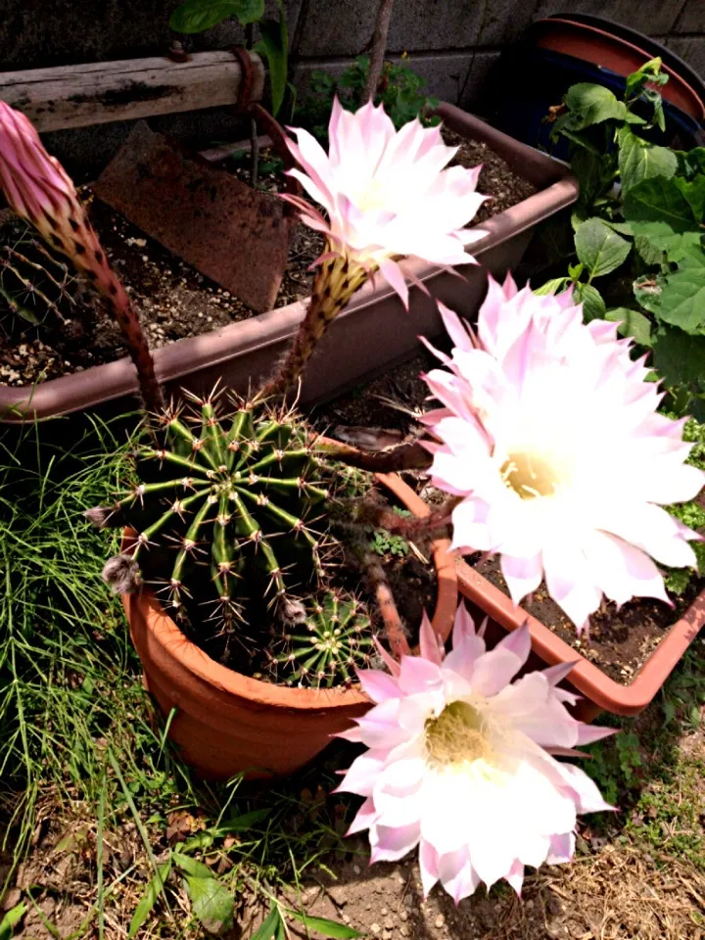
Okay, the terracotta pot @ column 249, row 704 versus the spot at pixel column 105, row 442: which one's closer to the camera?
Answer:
The terracotta pot @ column 249, row 704
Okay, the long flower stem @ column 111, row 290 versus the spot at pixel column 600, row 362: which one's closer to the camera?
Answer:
The spot at pixel column 600, row 362
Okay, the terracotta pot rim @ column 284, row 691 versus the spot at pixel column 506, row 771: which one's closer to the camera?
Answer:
The spot at pixel column 506, row 771
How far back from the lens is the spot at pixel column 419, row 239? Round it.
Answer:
55 cm
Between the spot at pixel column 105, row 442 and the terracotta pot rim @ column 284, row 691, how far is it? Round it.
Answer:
26 cm
